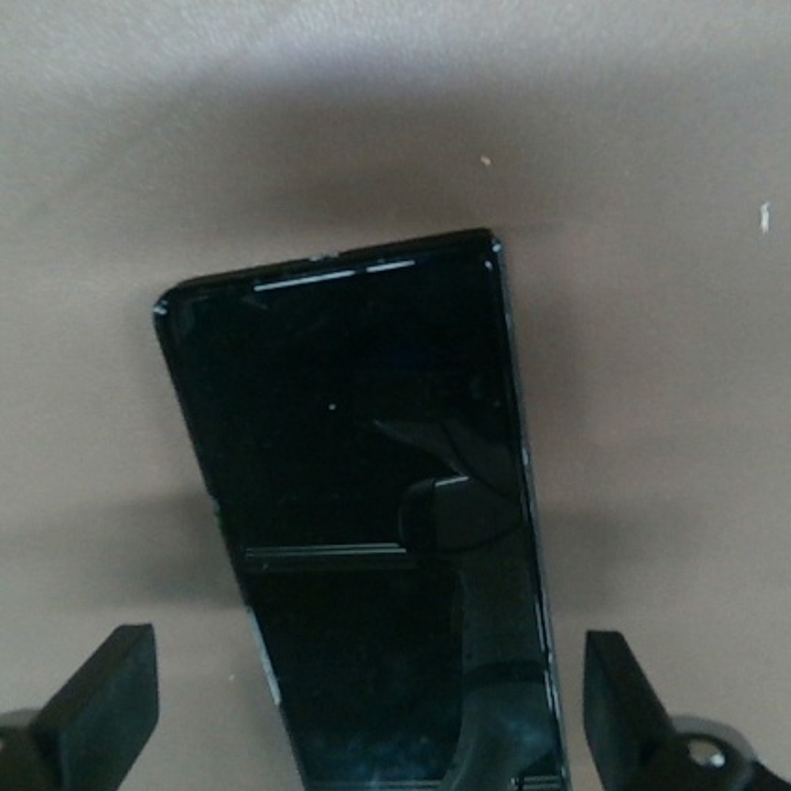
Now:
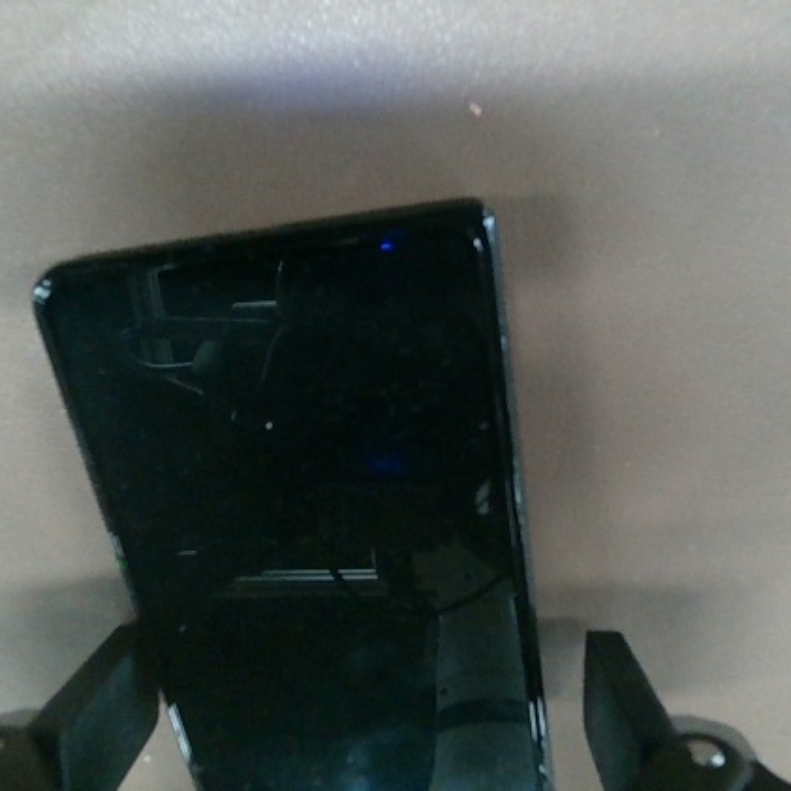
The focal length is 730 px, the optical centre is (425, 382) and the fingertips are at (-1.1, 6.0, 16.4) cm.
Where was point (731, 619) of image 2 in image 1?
[686, 536]
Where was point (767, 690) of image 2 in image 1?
[719, 606]
